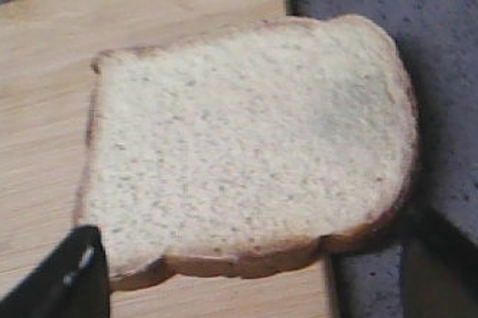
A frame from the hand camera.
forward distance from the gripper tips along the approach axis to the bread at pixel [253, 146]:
15.5 cm.
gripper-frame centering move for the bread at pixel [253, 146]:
Left 0.2 cm, then down 5.4 cm.
